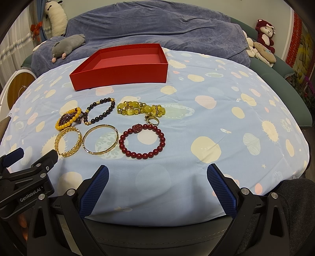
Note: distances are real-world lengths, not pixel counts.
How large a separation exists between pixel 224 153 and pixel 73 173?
220mm

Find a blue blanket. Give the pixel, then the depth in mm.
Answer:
[157,27], 907 mm

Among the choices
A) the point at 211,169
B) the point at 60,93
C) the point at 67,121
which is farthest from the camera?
the point at 60,93

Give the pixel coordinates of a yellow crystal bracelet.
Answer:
(141,108)

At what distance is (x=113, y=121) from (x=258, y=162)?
0.258m

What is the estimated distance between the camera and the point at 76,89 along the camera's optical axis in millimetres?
251

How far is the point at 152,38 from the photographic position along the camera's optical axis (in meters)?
0.808

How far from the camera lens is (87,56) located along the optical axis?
736 mm

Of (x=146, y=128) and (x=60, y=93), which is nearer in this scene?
(x=146, y=128)

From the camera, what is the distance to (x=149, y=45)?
37.3 centimetres

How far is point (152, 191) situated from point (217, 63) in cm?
52.3

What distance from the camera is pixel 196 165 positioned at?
0.152 m

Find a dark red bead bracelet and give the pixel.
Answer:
(141,141)

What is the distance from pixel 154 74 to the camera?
0.251 metres

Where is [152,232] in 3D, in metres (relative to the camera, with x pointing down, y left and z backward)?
(0.112, 0.006, -0.104)

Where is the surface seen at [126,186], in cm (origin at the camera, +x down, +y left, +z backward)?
(6.5, 3.8, -13.2)

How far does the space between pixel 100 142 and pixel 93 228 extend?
0.407 ft

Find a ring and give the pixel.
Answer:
(153, 120)

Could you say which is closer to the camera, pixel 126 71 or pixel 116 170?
pixel 116 170

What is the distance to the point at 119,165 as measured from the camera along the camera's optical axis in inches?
5.85

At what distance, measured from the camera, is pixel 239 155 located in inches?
6.29
